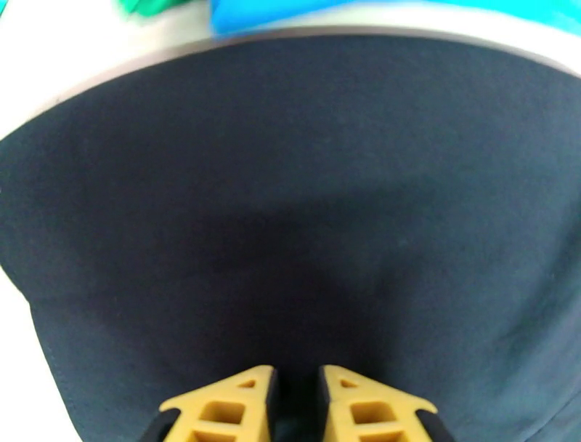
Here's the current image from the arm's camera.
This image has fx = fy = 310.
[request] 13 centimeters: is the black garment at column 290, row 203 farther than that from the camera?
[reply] No.
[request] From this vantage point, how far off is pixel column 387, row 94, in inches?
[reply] 3.5 inches.
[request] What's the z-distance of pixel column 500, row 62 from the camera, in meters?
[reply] 0.087 meters.
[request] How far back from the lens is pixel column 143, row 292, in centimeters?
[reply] 8.9 centimeters.
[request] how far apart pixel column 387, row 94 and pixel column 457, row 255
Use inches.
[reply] 2.3 inches.
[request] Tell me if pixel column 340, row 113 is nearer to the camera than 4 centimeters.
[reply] No.
